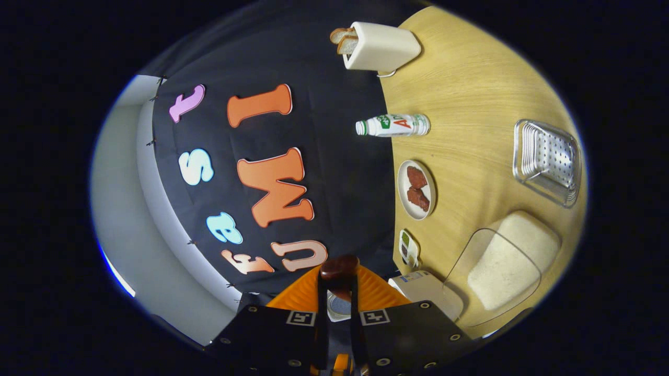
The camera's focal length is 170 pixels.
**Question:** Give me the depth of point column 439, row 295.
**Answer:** 296mm.

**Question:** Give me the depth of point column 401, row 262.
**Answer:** 782mm.

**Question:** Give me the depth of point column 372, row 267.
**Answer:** 1078mm.

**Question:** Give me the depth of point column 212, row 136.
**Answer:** 606mm.

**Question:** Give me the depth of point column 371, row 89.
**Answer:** 615mm.

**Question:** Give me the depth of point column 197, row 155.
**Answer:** 626mm.

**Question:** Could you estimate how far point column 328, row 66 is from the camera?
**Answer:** 551mm.

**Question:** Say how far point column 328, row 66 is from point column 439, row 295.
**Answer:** 1030mm.

